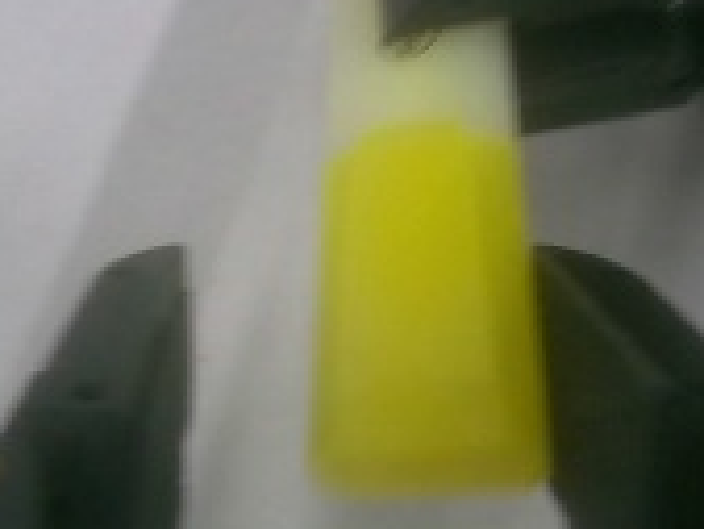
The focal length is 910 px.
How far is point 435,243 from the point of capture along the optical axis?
0.09 meters

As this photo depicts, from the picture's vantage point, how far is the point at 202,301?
16.0 centimetres

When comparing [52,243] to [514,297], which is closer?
[514,297]

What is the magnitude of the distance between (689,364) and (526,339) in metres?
0.02

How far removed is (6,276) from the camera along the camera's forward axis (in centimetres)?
15.4

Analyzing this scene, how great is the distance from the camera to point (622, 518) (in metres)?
0.08

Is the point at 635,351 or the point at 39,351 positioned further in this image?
the point at 39,351

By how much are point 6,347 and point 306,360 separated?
0.171 ft

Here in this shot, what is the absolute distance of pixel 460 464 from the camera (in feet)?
0.27

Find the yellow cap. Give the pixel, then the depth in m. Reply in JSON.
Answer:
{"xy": [431, 310], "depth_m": 0.087}

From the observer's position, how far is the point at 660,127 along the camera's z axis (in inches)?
7.45

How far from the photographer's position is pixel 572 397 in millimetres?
87

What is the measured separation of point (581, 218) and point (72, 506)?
130 mm

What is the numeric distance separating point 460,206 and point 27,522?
0.165 feet

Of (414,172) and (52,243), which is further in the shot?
(52,243)

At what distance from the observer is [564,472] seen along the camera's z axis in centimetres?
8.9

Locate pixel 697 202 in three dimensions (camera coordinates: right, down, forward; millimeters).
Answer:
(68, -12, 186)

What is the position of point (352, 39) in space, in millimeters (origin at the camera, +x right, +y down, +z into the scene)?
(0, -27, 107)
